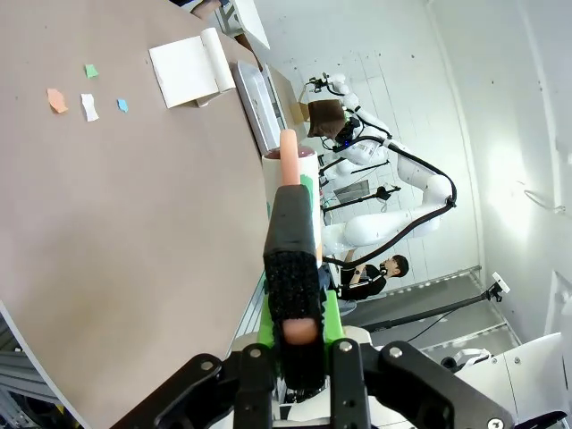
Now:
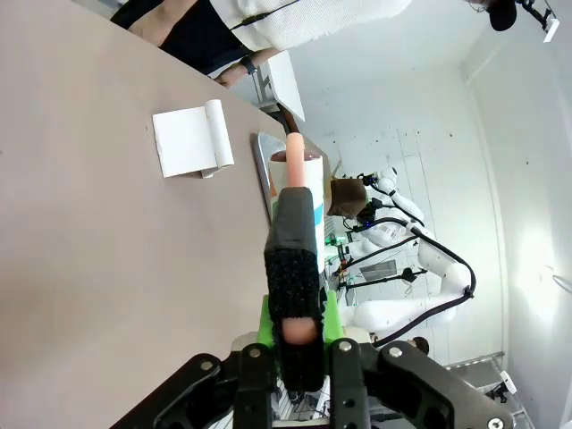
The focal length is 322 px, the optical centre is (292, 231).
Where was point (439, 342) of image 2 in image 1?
[417, 258]
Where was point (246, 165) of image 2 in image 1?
[230, 94]
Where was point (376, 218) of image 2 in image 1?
[354, 137]
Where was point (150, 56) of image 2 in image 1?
out of view
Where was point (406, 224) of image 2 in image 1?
[383, 141]
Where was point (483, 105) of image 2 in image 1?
[446, 28]
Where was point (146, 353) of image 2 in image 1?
[181, 282]
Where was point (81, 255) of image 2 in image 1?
[110, 190]
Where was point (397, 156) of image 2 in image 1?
[360, 78]
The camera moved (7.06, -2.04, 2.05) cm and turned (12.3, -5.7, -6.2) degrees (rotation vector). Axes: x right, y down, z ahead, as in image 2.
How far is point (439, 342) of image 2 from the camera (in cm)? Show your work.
Match in image 1: (417, 258)
Lens distortion: too large to triangulate
Estimated depth ≈ 392.3 cm
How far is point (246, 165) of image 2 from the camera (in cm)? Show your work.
Match in image 1: (230, 94)
Lens distortion: too large to triangulate
Estimated depth ≈ 80.0 cm
